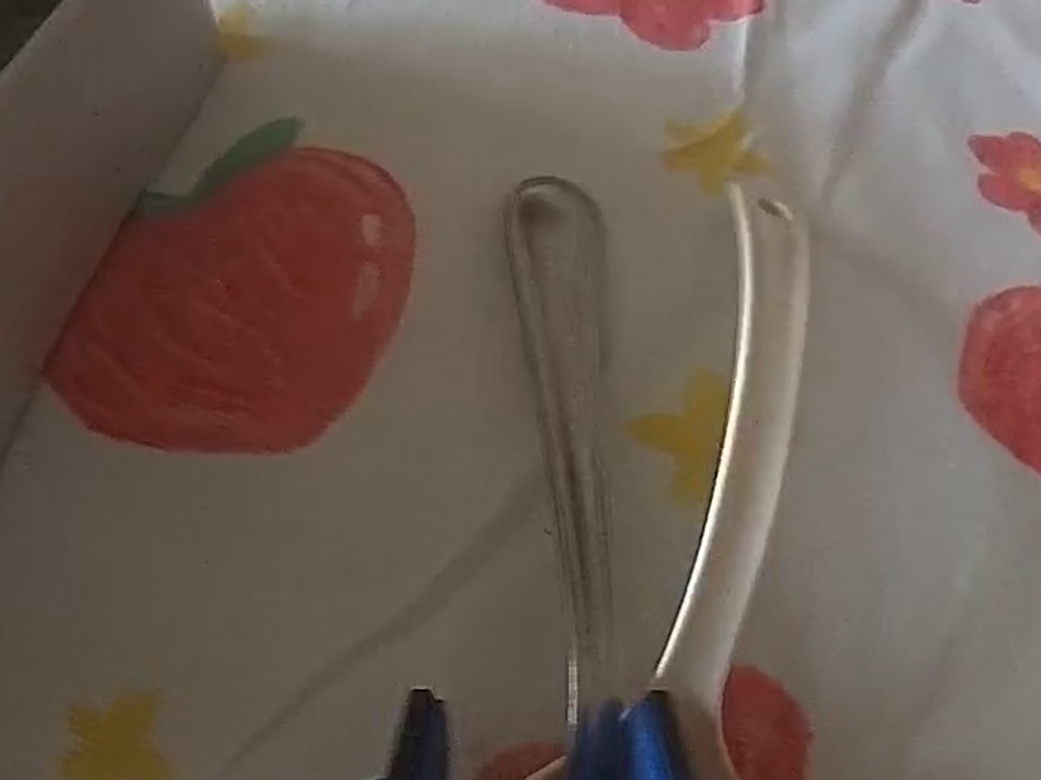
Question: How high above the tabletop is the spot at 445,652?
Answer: 0.0 cm

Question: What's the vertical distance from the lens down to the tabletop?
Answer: 13.9 cm

